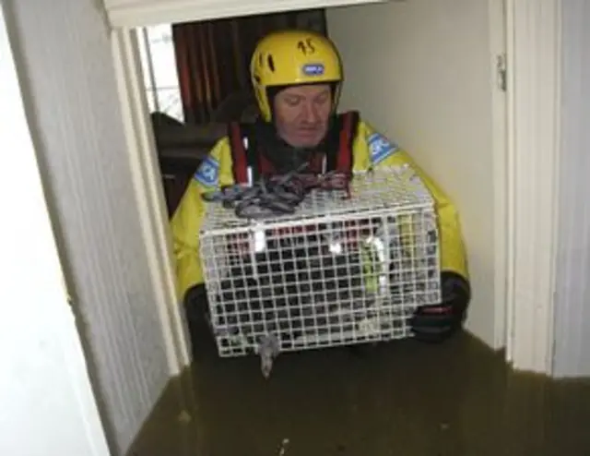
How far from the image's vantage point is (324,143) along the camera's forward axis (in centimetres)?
188

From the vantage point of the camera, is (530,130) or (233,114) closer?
(530,130)

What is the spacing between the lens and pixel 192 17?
4.60 feet

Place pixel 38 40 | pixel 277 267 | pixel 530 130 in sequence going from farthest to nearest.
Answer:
pixel 277 267, pixel 530 130, pixel 38 40

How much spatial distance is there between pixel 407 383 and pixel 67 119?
100 cm

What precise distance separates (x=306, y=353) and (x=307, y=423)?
0.32 metres

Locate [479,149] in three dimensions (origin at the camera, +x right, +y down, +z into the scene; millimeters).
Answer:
(460, -196, 1553)

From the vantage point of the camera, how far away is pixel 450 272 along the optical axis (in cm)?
168

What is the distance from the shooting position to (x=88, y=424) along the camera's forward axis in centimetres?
79

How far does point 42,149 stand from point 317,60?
2.86 ft

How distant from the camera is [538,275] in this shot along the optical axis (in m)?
1.44

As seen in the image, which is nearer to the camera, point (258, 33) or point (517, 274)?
point (517, 274)

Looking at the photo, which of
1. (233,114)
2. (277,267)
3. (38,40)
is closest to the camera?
(38,40)

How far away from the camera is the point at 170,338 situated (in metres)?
1.66

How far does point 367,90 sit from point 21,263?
5.64 ft

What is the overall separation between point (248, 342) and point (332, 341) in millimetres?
219

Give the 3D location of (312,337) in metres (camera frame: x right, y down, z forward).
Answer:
(0.04, 0.28, 1.62)

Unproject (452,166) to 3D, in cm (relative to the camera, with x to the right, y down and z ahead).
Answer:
(43, -17, 172)

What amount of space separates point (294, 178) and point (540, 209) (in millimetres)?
637

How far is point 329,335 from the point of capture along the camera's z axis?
161 centimetres

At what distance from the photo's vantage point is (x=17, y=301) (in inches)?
26.3

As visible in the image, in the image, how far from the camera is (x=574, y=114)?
1295mm

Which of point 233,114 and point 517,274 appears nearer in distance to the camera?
point 517,274
